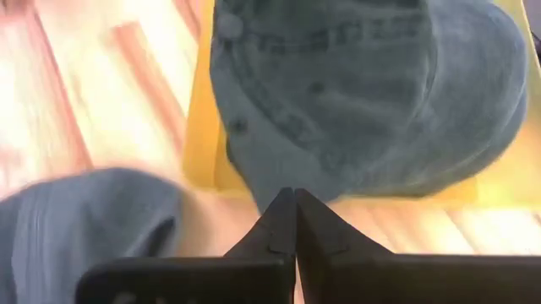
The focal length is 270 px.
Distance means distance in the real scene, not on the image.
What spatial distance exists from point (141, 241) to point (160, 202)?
0.104 ft

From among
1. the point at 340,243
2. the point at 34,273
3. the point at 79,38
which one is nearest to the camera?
the point at 340,243

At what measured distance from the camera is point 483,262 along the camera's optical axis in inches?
1.41

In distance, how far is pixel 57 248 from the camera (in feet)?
0.641

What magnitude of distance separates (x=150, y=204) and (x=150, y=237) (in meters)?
0.026

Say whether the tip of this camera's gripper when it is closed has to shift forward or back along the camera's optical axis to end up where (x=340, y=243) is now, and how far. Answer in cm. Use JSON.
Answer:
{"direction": "back", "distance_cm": 4.5}

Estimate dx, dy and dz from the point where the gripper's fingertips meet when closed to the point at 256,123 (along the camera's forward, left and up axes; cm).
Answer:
(3.7, 1.7, 3.4)

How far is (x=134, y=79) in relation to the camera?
0.273 meters

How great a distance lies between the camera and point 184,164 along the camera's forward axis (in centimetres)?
24.9

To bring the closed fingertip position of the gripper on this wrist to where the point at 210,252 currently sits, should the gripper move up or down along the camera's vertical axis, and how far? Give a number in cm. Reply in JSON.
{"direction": "down", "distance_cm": 6.4}

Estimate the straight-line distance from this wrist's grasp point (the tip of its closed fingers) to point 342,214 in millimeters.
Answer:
142

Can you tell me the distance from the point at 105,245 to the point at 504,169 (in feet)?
1.133

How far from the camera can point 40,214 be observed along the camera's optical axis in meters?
0.200

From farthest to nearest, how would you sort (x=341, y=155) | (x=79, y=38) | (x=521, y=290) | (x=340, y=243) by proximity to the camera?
(x=79, y=38)
(x=341, y=155)
(x=340, y=243)
(x=521, y=290)

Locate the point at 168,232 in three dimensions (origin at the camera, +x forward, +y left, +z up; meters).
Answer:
(0.215, 0.079, -0.062)

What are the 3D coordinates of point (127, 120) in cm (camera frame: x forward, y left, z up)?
(26.0, 13.5, 3.2)

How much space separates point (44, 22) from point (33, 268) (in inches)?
10.08

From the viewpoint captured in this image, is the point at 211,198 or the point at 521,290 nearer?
the point at 521,290

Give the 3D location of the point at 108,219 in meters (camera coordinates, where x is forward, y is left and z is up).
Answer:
(0.209, 0.123, -0.051)

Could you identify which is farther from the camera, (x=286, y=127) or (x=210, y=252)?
(x=210, y=252)

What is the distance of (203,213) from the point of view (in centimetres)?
23.7

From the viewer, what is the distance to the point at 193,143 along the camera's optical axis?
0.832ft

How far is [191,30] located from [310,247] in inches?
11.01

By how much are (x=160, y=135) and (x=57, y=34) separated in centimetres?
16.8

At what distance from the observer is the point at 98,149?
0.828 ft

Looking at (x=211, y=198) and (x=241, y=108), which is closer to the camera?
(x=241, y=108)

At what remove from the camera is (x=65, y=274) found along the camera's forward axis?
193 mm
